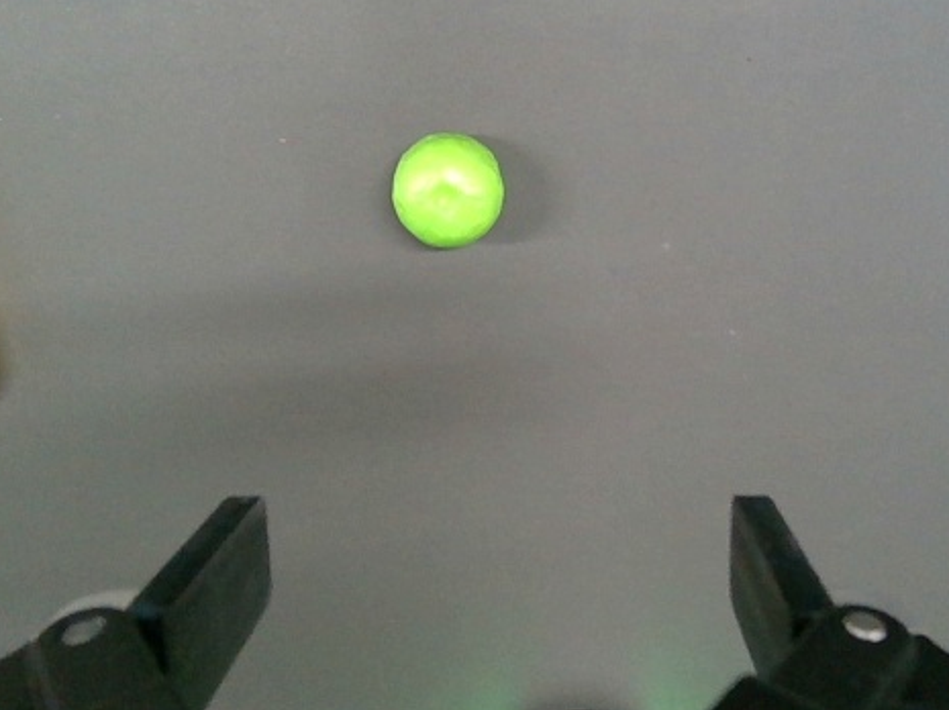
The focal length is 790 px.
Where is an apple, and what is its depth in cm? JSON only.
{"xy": [447, 190], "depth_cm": 51.5}
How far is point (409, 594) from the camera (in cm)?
67.2
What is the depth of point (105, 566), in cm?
66.6
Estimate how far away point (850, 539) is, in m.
0.658
